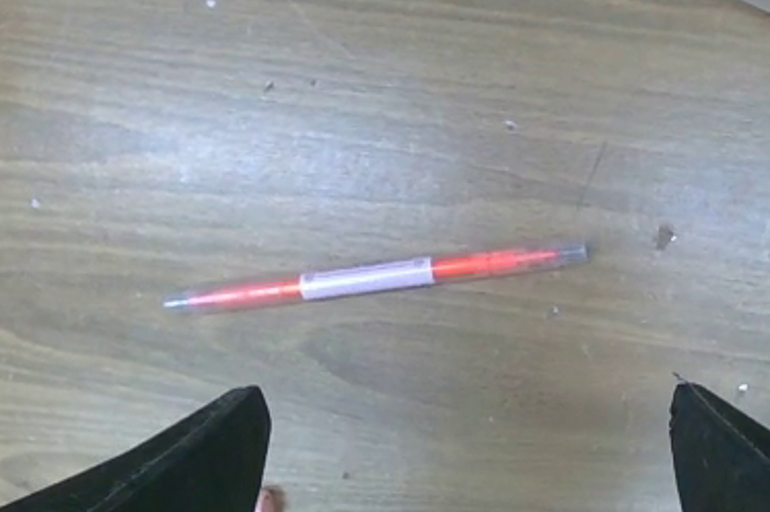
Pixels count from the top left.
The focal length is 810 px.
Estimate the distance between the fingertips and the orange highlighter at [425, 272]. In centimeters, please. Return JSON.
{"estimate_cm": 14.7}
